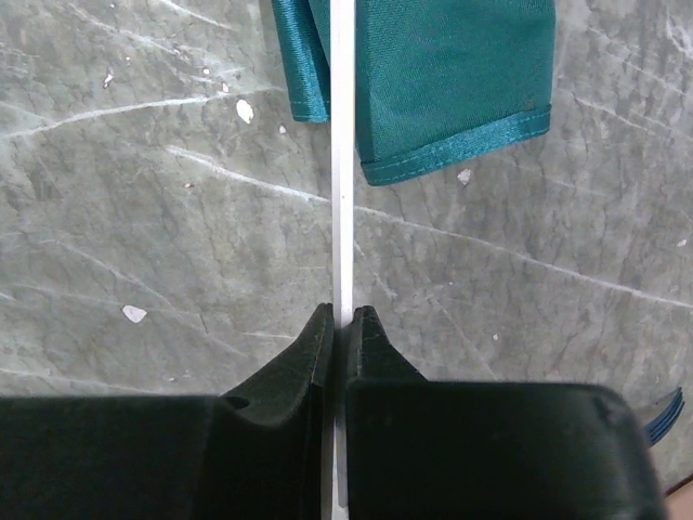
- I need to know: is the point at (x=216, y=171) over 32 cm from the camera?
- no
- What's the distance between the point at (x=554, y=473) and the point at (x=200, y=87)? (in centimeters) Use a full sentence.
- Measured in 3D, the distance from the point at (x=554, y=473) to the point at (x=200, y=87) is 17.3 cm.
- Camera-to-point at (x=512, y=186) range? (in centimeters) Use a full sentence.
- The point at (x=512, y=186) has a depth from the camera of 20.7 cm.
